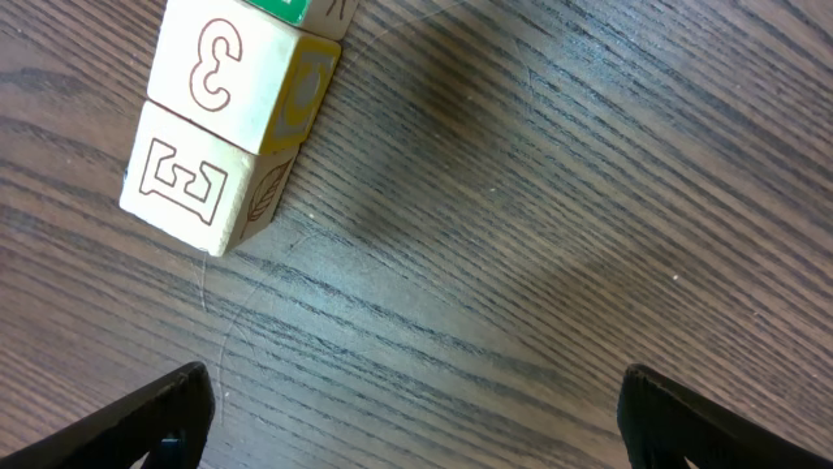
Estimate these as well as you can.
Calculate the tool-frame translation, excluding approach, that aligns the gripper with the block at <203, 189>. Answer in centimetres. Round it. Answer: 5 centimeters left; 4 centimeters up
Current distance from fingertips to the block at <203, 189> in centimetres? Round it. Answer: 7 centimeters
